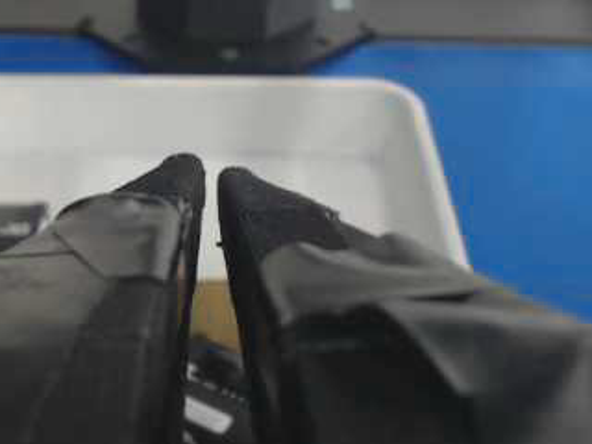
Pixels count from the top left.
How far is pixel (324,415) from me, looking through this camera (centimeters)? Depth: 6.5 centimeters.
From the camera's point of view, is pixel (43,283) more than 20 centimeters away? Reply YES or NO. NO
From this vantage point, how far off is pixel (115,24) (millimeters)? I'd say 772 millimeters.
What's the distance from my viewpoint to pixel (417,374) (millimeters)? I'd estimate 67 millimeters.
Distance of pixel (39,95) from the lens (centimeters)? About 65.3 centimeters.
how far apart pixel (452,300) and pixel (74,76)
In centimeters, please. Looks like 64.2 centimeters.
